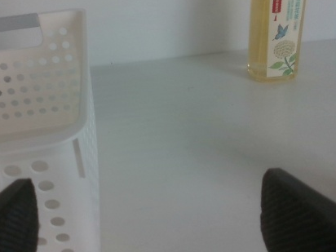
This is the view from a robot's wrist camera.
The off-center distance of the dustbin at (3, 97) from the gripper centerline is 17 cm to the left.
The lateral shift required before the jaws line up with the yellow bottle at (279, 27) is 17 cm to the right.
